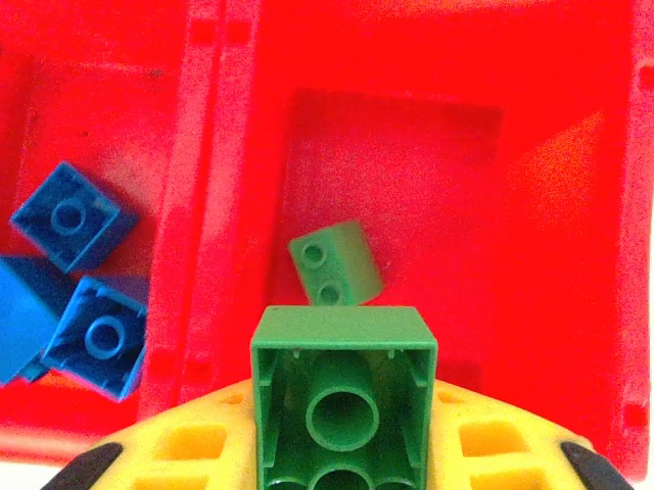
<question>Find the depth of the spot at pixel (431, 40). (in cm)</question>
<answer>I'd say 14.4 cm.</answer>
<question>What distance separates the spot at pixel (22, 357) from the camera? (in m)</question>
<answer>Approximately 0.145 m.</answer>
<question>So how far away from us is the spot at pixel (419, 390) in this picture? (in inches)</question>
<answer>The spot at pixel (419, 390) sits about 2.8 in away.</answer>
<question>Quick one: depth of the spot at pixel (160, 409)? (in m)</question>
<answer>I'd estimate 0.101 m.</answer>
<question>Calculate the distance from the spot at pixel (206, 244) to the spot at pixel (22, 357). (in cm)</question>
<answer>They're about 10.0 cm apart.</answer>
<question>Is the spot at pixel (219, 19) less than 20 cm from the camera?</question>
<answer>yep</answer>
